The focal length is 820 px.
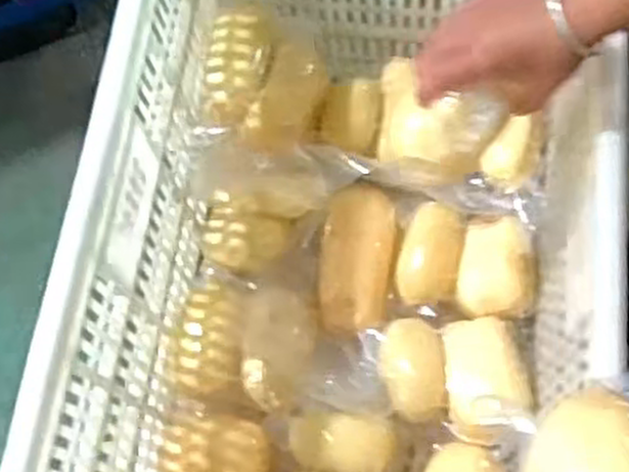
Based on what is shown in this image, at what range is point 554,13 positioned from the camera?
54.7 cm

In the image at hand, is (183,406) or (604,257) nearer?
(604,257)

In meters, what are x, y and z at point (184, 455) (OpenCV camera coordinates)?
(-0.124, 0.210, 0.786)

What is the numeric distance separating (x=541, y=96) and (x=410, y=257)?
29.0 centimetres

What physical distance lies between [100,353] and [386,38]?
1.518 feet

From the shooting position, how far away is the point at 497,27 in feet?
1.86

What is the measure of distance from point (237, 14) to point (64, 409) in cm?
43.6

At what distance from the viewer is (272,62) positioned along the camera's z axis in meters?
0.84

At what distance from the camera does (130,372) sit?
2.487 ft

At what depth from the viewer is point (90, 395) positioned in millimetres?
671

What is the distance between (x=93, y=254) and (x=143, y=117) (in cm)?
14.2

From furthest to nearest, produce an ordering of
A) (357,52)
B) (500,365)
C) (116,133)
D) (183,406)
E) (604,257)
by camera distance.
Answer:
(357,52) → (183,406) → (500,365) → (116,133) → (604,257)

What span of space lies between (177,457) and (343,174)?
12.88 inches

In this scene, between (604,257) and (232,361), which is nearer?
(604,257)

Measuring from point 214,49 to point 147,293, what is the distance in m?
0.25

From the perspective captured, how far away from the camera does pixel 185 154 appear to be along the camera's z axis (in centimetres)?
86.4

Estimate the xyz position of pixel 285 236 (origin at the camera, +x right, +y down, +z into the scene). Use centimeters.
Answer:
(-3.0, 0.0, 87.3)

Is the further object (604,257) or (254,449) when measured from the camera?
(254,449)

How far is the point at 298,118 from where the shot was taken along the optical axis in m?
0.84

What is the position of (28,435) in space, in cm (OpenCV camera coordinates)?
(-19.4, 13.6, 56.6)

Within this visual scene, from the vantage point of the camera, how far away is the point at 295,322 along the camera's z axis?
832 mm

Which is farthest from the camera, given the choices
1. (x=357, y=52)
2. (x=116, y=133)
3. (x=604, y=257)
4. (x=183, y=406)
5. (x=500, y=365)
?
(x=357, y=52)

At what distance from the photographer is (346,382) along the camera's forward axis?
2.613ft
